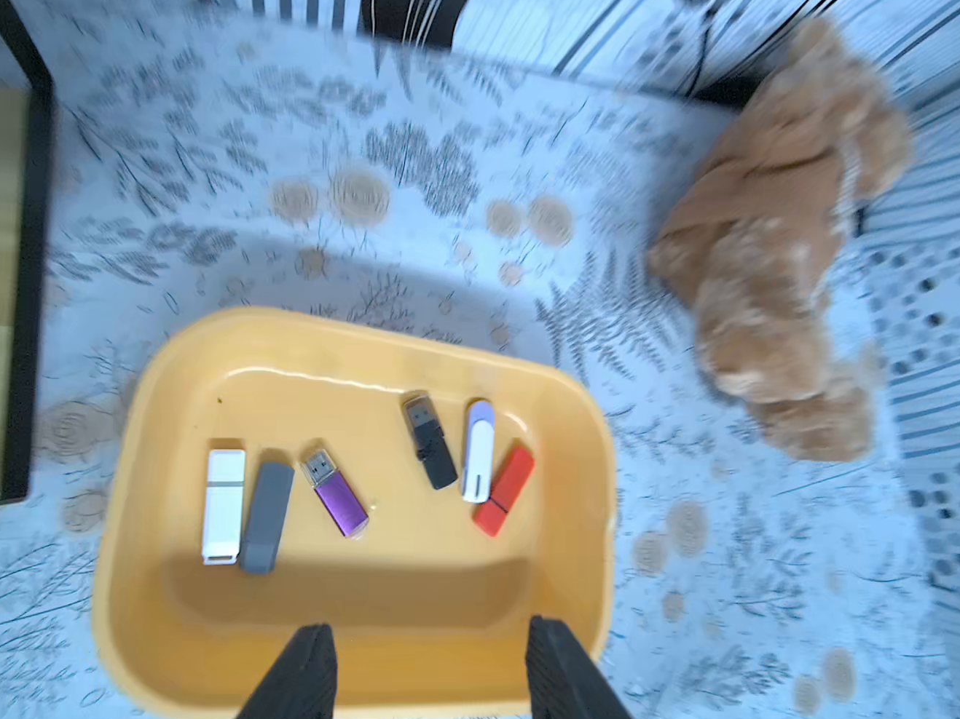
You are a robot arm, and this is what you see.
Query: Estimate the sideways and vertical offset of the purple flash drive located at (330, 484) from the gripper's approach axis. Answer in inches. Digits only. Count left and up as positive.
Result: [2.0, -3.8]
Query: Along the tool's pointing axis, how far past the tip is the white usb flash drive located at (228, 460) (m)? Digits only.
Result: 0.149
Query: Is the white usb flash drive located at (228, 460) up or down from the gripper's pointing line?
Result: down
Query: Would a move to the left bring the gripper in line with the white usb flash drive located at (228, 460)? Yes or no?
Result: Yes.
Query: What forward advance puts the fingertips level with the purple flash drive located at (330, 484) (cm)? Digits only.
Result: 15.6
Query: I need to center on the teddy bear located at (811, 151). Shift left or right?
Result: right
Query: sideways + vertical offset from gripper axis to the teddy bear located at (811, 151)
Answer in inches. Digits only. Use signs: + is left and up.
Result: [-11.1, 2.2]
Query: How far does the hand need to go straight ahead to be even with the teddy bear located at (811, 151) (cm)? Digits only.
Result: 31.5
